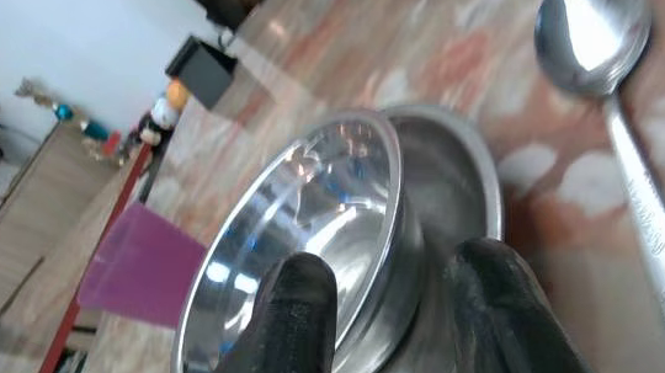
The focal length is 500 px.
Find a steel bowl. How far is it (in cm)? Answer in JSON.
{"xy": [302, 243], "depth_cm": 24.9}
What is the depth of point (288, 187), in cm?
24.7
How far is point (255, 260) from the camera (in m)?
0.253
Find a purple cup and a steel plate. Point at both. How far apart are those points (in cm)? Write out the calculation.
Purple cup: pixel (134, 270), depth ≈ 28.7 cm
Steel plate: pixel (462, 192), depth ≈ 19.6 cm
Difference across the image ≈ 17.4 cm
Depth difference = 28.7 - 19.6 = 9.1 cm
Total distance = √(difference across the image² + depth difference²) = √(17.4² + 9.1²) = 19.6 cm
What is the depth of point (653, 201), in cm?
14.4
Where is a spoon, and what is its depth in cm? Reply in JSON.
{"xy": [633, 158], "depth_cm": 15.4}
